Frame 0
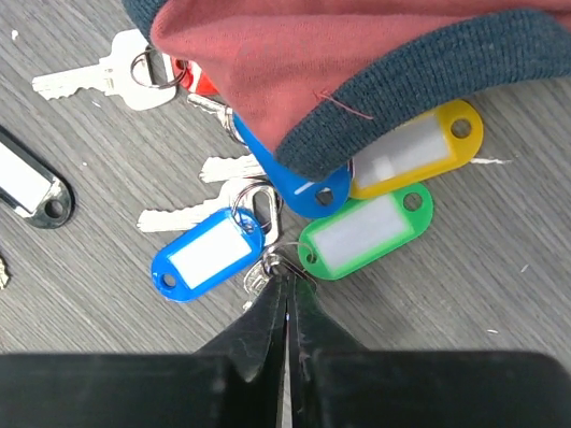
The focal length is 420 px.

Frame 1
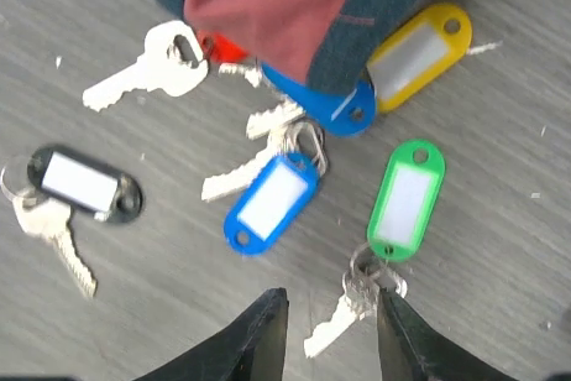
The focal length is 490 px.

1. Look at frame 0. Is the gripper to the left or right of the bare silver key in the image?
right
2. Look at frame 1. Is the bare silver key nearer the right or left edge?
left
